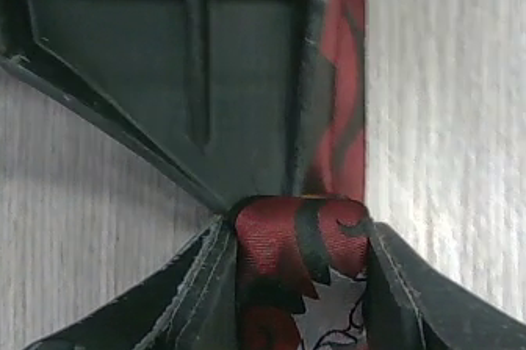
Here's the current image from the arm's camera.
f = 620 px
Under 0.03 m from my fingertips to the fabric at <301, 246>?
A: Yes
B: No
A
